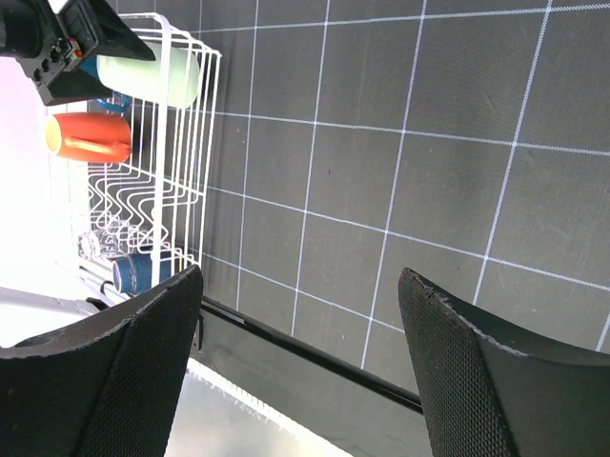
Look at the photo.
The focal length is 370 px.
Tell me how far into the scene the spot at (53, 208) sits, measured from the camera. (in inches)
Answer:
I'd say 30.4 in.
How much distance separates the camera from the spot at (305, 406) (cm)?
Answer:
I'd say 52.2 cm.
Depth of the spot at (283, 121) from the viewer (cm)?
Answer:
It's 46.8 cm away.
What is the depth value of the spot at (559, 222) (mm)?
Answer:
Roughly 324 mm.
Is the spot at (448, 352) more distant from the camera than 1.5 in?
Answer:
Yes.
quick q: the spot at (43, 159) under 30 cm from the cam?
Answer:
No.
